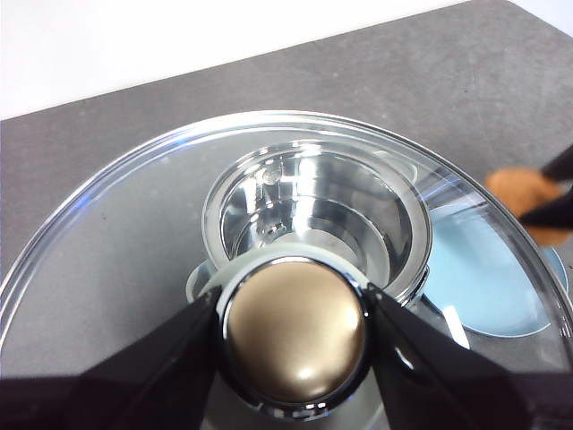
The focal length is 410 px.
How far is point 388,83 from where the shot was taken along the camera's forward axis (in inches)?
31.57

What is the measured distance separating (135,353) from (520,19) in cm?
116.4

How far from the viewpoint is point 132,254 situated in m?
0.549

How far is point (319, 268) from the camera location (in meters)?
0.111

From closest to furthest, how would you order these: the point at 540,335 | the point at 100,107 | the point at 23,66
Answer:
the point at 540,335
the point at 23,66
the point at 100,107

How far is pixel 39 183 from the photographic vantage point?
63.2 centimetres

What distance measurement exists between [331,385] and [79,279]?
51.4 centimetres

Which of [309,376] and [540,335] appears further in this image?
[540,335]

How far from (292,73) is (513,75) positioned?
1.457 ft

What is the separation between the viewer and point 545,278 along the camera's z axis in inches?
6.69

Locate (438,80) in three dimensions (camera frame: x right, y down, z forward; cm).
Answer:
(28.7, -26.8, 81.0)

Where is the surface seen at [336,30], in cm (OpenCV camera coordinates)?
(9.7, -41.6, 92.0)

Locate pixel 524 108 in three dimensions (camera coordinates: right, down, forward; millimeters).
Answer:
(427, -197, 756)

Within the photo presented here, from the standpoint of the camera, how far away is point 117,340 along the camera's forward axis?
1.560 feet

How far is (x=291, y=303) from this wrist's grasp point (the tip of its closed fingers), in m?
0.027

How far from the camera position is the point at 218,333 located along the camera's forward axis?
0.113 m

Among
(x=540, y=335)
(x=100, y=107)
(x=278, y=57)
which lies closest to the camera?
(x=540, y=335)

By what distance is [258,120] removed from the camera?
21.3 cm

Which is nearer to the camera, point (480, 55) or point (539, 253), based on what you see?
point (539, 253)

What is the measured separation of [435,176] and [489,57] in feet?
2.608

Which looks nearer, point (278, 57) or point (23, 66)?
point (23, 66)

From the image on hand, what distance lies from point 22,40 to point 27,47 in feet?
0.045

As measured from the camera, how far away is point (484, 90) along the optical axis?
0.790m

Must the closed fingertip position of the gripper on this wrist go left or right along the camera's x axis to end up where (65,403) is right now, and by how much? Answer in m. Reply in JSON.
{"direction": "left", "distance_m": 0.030}

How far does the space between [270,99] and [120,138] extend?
10.85 inches

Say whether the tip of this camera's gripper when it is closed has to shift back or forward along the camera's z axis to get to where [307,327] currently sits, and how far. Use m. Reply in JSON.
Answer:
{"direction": "back", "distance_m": 0.029}

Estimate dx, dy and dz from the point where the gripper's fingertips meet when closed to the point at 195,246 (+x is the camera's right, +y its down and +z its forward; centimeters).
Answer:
(-13.4, 1.6, 42.5)
